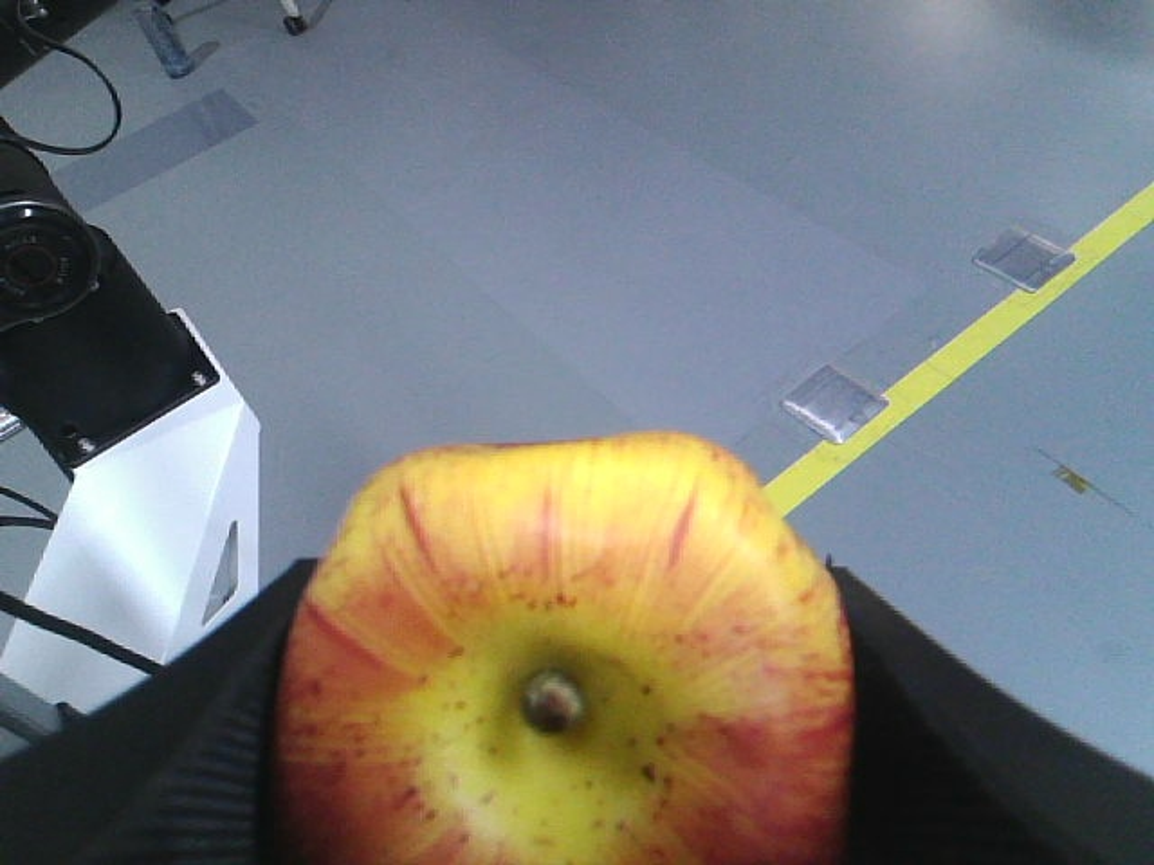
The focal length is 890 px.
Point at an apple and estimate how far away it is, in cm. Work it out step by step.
Location: (567, 653)
Opposite edges: (285, 648), (848, 648)
Apparent size = 848 - 285 = 563 px
True size ≈ 6.0 cm
Distance from the camera = focal length * true size / apparent size = 890 * 6.0 / 563 = 9.5 cm
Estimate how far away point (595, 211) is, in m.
1.804
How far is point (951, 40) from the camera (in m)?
2.005
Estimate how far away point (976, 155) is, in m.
1.729
